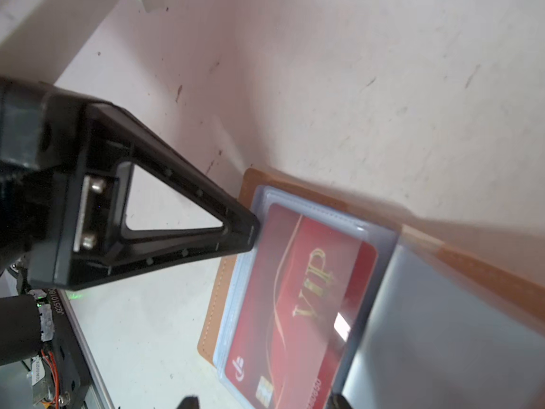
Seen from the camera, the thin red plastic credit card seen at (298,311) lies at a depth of 13.8 cm.
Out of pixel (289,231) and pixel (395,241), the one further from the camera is pixel (289,231).
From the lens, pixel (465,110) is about 10.6 cm away.
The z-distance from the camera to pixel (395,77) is 12.0 cm.
